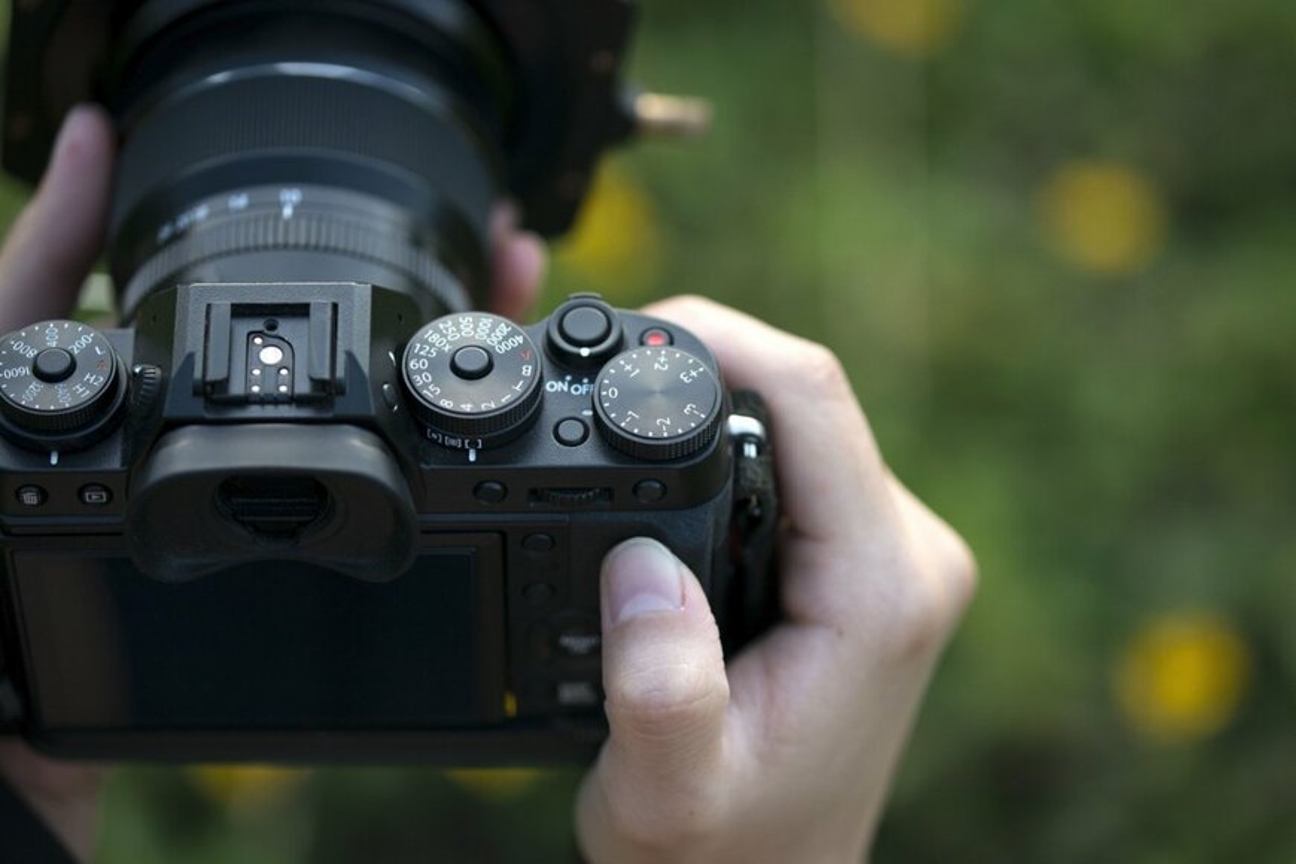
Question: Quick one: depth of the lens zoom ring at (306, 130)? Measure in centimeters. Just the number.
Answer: 52.3

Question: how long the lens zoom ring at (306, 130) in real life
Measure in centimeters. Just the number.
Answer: 6.5

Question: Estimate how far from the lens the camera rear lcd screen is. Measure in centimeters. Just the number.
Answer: 47.6

